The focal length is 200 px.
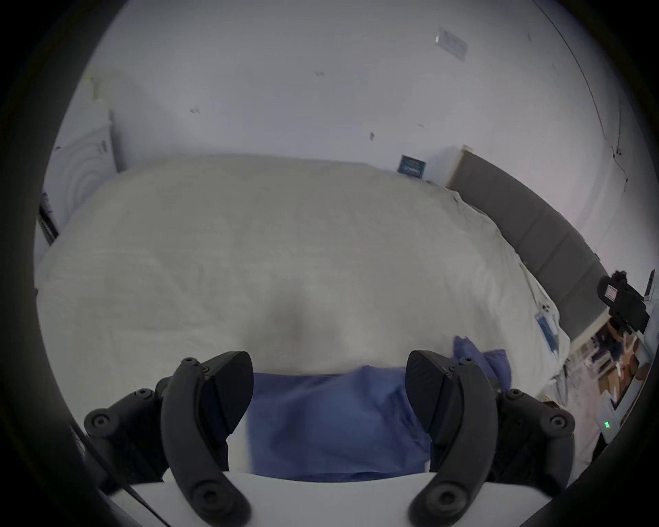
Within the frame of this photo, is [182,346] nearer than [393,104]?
Yes

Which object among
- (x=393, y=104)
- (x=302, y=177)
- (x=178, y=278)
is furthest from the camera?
(x=393, y=104)

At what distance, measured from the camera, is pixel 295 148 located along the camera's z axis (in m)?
0.92

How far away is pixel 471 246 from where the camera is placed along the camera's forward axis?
562 mm

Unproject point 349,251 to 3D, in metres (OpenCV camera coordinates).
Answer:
(0.042, -0.025, 0.419)

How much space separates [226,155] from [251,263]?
2.689 ft

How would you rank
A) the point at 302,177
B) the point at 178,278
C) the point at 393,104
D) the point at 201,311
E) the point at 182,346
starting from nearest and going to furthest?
the point at 182,346
the point at 201,311
the point at 178,278
the point at 302,177
the point at 393,104

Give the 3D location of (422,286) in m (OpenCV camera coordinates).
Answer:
(0.203, 0.051, 0.391)

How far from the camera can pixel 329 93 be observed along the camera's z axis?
72.6 centimetres

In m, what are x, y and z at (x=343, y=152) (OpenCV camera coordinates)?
(0.080, -0.615, 0.969)

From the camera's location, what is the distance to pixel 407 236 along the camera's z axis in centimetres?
51.4

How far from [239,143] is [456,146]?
132.5 cm

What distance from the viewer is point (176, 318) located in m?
0.23

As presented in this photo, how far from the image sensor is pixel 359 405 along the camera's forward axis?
211 mm

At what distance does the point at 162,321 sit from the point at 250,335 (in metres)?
0.15

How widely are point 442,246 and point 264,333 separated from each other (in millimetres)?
527

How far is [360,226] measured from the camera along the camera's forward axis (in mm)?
496

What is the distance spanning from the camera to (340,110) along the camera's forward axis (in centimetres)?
79.5

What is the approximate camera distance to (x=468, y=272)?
1.514ft

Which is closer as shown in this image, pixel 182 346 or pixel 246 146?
pixel 182 346

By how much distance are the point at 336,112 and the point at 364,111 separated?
15.0 centimetres

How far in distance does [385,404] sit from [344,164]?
101.7 cm

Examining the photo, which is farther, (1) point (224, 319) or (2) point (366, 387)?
(1) point (224, 319)
